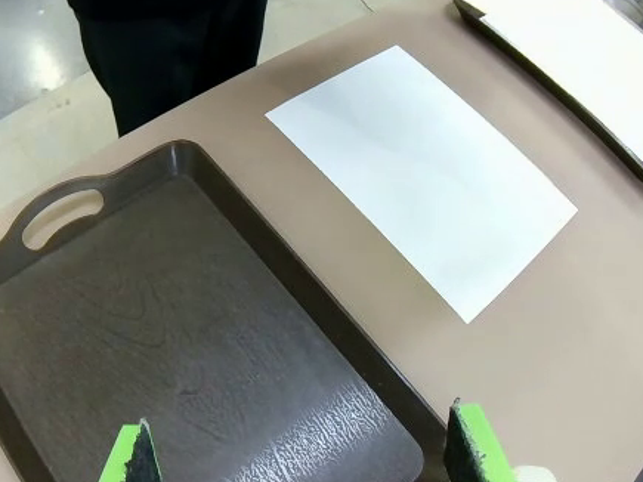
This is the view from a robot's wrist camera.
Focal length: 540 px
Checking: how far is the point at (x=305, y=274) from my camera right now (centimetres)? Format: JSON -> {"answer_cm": 45.2}
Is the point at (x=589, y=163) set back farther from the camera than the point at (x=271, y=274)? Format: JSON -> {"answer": true}
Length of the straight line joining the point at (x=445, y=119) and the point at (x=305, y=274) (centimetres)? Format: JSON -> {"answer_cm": 26.0}
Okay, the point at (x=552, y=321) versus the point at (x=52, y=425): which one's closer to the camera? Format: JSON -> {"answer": "point at (x=52, y=425)"}
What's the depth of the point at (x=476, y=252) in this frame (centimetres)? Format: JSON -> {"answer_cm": 51.1}
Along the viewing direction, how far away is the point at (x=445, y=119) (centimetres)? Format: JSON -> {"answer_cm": 58.0}
